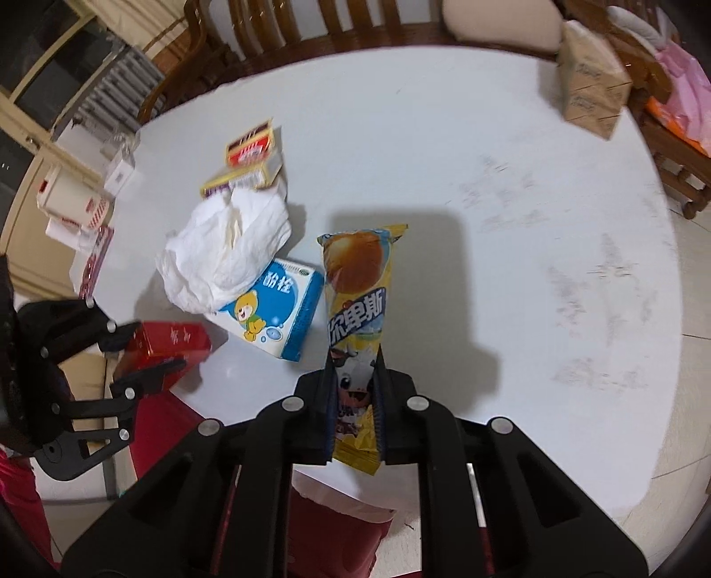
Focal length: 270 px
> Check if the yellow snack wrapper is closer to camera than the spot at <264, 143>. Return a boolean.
true
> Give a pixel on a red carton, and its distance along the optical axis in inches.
<171, 340>, 6.0 inches
